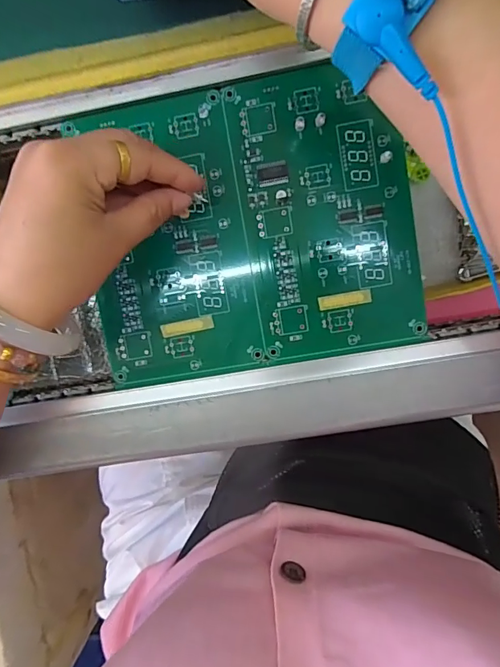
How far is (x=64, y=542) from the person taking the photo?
2.372 feet

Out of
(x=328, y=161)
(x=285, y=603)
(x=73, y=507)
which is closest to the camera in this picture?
(x=285, y=603)

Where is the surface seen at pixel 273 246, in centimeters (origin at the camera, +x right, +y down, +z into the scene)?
(1.4, -5.4, 27.8)

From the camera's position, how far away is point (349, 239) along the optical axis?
27.5cm

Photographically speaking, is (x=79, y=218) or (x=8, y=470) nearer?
(x=79, y=218)

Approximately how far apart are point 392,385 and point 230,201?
0.491ft

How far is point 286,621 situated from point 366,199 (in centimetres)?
24.1

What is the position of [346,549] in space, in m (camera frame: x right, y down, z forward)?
(0.062, 0.138, 0.288)

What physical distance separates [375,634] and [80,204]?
0.25 meters

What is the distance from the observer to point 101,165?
19.9 cm

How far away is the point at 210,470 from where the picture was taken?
0.45m

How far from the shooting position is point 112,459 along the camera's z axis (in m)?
0.29

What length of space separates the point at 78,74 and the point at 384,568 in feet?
1.12

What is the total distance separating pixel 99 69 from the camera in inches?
10.28

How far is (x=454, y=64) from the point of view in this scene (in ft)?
0.52

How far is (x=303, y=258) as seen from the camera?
0.911 ft

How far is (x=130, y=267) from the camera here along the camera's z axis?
28.7 cm

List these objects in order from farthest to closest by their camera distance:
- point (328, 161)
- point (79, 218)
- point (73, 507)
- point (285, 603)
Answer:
point (73, 507) > point (328, 161) > point (285, 603) > point (79, 218)

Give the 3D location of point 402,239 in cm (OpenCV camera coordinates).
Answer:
(9.3, -5.7, 27.4)

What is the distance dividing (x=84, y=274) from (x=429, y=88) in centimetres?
16.2

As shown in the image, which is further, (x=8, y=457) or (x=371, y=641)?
(x=8, y=457)

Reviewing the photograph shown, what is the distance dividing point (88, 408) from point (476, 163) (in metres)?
0.26
